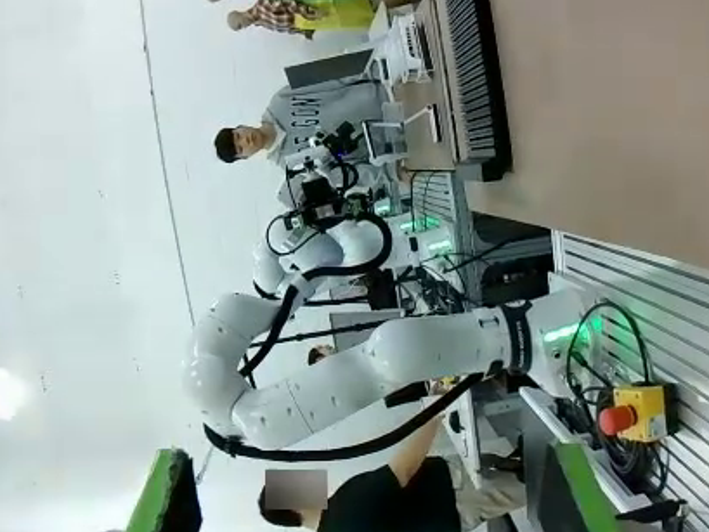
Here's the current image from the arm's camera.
How far is the spot at 144,369 from me, looking through this camera? Round it.

Around 5.5 meters.

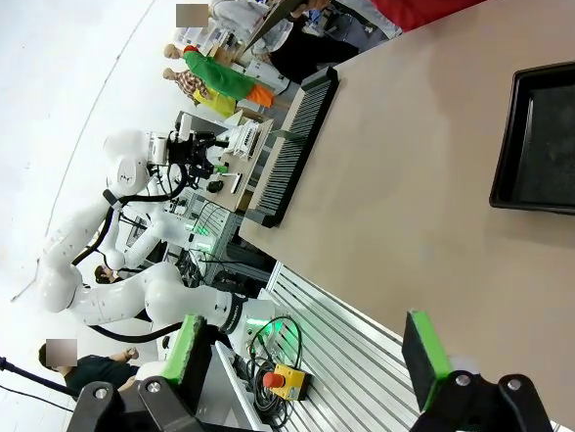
How far is the spot at 27,276 from me, looking through this camera? Round it.

Around 4.4 meters.

